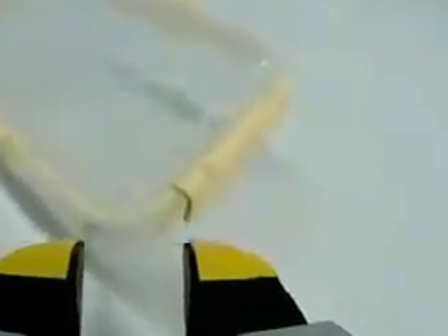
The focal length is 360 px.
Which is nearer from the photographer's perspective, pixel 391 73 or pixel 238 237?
pixel 238 237

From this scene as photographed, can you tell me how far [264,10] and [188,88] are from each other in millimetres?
126

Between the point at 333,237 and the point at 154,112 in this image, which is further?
the point at 154,112

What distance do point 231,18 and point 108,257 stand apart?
0.217 metres

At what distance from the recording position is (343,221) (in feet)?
0.607

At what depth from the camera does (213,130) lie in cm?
20.9

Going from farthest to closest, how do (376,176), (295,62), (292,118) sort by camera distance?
1. (295,62)
2. (292,118)
3. (376,176)

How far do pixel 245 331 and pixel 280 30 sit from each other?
0.839ft

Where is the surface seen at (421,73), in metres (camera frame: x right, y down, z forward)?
(0.171, -0.066, 0.270)

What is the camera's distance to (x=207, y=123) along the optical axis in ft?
0.696

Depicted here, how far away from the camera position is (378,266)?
0.171 metres

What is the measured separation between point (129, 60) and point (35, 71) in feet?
0.221

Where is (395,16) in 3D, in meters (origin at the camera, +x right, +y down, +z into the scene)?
(0.185, -0.138, 0.324)

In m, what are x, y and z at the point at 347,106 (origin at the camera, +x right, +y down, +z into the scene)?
(0.084, -0.037, 0.235)

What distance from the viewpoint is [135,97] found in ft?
0.713

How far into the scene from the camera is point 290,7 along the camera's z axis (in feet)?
1.004

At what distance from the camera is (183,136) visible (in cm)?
20.5

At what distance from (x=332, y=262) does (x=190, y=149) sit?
0.098 m

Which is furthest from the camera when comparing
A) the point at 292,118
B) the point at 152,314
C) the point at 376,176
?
the point at 292,118

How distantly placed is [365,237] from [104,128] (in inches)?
6.20

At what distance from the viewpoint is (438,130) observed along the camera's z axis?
23.2cm

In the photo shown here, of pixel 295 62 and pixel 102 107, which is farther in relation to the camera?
pixel 295 62

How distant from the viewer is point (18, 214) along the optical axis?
6.37 inches
